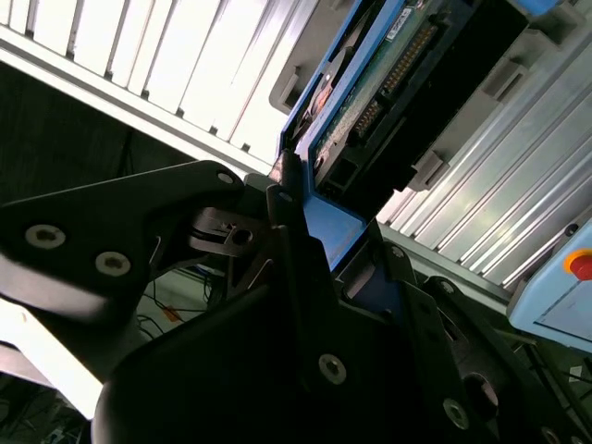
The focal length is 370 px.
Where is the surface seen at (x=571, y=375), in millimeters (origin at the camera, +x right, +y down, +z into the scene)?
(1313, 738, 1721)

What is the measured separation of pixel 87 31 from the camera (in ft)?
1.168

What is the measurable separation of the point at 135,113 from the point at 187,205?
35.6 centimetres

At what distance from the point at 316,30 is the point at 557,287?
421 millimetres

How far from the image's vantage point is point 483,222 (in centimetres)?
45.5

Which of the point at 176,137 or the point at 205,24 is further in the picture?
the point at 176,137

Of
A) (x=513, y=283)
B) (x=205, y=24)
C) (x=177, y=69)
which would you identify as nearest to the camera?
(x=205, y=24)

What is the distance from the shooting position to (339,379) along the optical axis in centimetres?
6.6

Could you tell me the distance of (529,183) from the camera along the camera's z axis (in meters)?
0.425

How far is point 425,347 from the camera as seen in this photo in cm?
8.2

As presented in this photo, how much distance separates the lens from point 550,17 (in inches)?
12.51

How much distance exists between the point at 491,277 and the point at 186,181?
51.0 cm

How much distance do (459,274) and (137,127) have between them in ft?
1.470

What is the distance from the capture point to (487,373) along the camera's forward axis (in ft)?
0.329

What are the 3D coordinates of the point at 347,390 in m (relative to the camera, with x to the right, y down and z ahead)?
(0.010, 0.031, 0.066)

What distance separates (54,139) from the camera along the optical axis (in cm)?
126.9

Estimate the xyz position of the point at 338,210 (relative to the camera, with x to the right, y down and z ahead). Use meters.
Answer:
(0.015, -0.003, 0.130)

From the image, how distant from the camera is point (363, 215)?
5.29 inches

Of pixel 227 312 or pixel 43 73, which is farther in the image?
pixel 43 73

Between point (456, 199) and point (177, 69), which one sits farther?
point (456, 199)

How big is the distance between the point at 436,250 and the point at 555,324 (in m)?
0.198

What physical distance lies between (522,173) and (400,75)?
1.261 feet

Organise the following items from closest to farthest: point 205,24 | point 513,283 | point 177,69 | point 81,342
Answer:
point 81,342 → point 205,24 → point 177,69 → point 513,283
